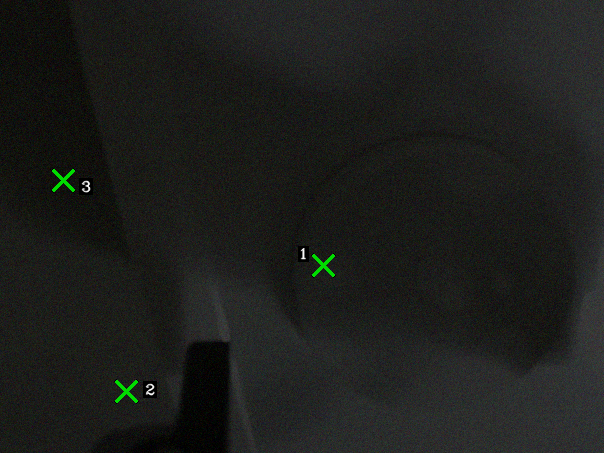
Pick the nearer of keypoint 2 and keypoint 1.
keypoint 1
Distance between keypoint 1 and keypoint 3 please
About 184 mm, straight-line.
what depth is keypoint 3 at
335 mm, roughly.
